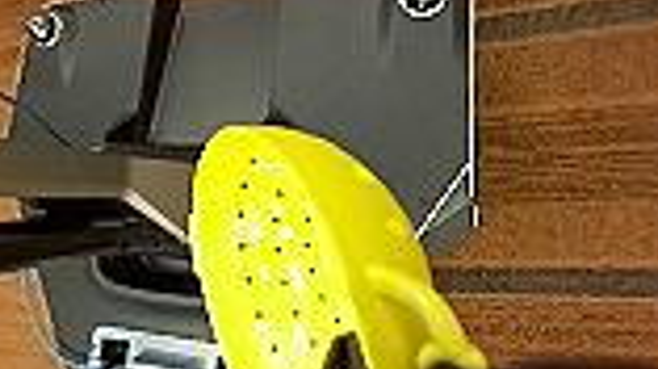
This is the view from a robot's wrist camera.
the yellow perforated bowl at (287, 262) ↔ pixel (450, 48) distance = 31.8 cm
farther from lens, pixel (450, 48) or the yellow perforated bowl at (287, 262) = pixel (450, 48)
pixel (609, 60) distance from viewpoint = 62.3 cm
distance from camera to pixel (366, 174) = 15.9 cm
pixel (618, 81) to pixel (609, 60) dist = 3.8 cm
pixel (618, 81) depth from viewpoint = 61.8 cm
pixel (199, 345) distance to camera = 44.8 cm
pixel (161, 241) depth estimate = 32.1 cm
